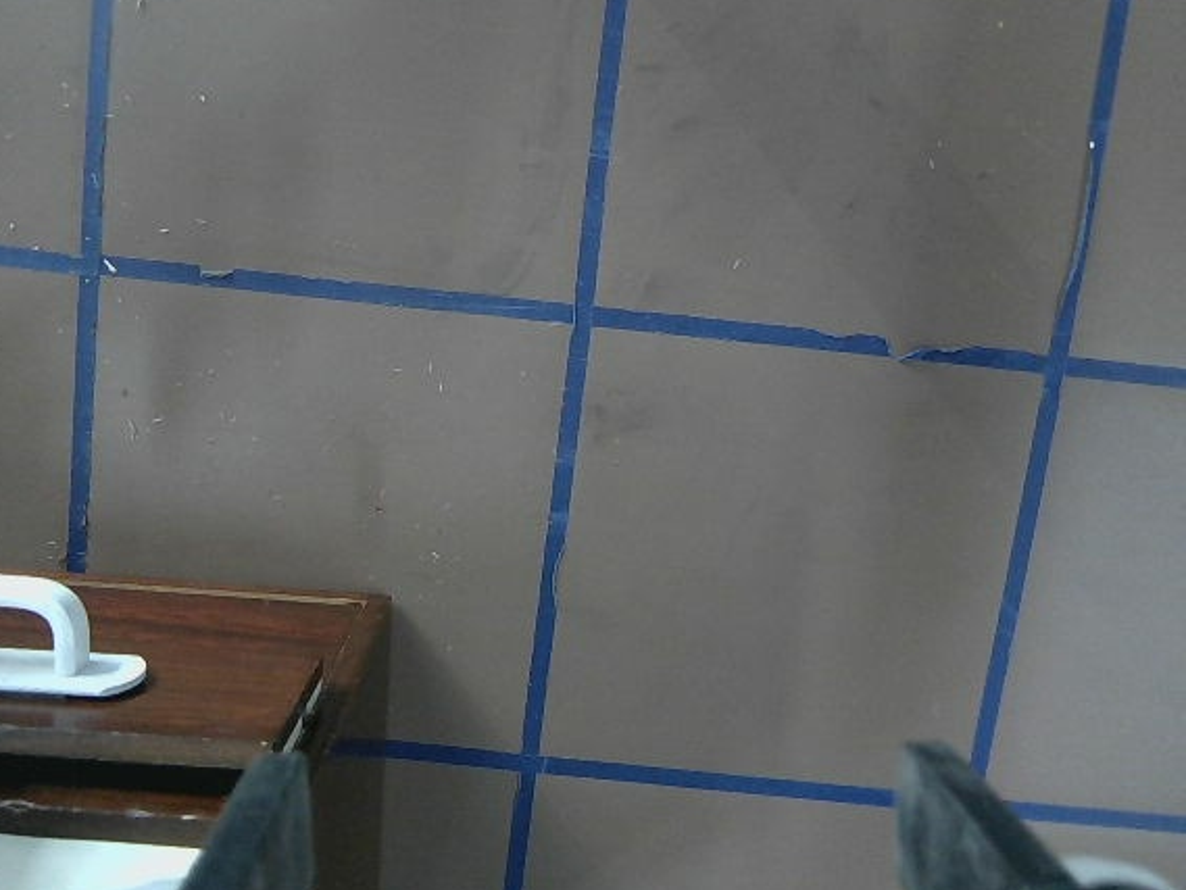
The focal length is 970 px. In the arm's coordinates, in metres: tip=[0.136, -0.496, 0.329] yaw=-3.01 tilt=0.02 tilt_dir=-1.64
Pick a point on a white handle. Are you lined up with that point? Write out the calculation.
White handle: at (44, 597)
Where the gripper would land: (550, 480)
Error right in the picture ≈ -0.196 m
Error up in the picture ≈ -0.022 m
Picture right, in the arm's axes = (cos(yaw), sin(yaw)) = (cos(-3.01), sin(-3.01)) = (-0.991, -0.131)
Picture up, in the arm's axes = (-sin(yaw), cos(yaw)) = (0.131, -0.991)
Move = error right × picture right + error up × picture up = -0.196 × (-0.991, -0.131) + (-0.022) × (0.131, -0.991) = (0.191, 0.047) m
New position = tip + move = (0.136, -0.496) + (0.191, 0.047) = (0.327, -0.449) m
Distance to move = √(0.191² + 0.047²) = 0.197 m
Lined up (within 0.02 m)? 0.197 ≥ 0.02, so no
